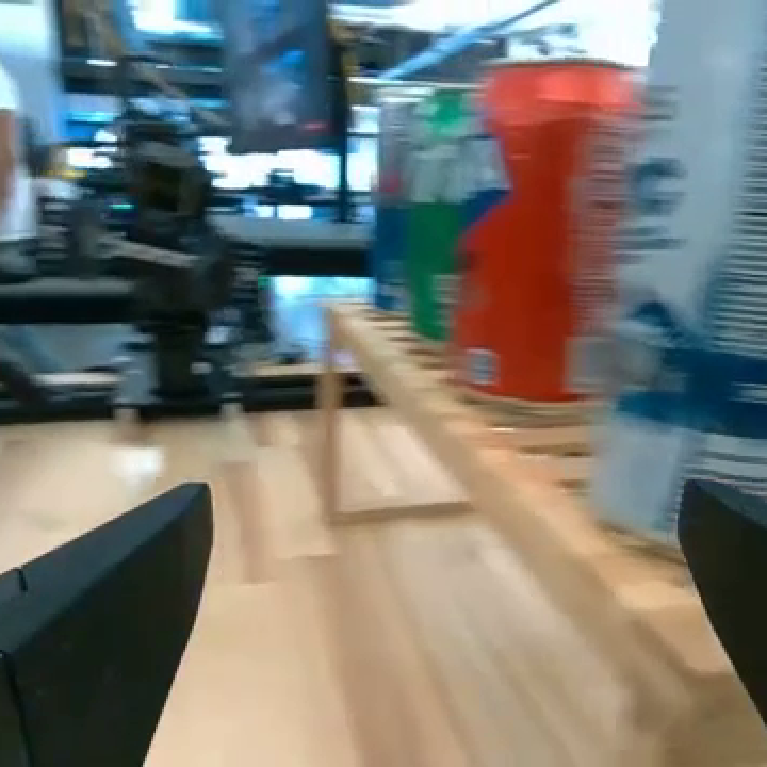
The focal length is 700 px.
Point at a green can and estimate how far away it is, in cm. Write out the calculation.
Position in the image: (433, 280)
Edges: (422, 334), (446, 91)
Size in pixels = √((446 − 422)² + (334 − 91)²) = 244 px
True size ≈ 11.2 cm
Distance = focal length × true size ÷ size in pixels = 700 × 11.2 ÷ 244 = 32.1 cm
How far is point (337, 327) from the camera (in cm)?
42.9
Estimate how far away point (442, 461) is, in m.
0.254
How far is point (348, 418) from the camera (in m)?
0.742
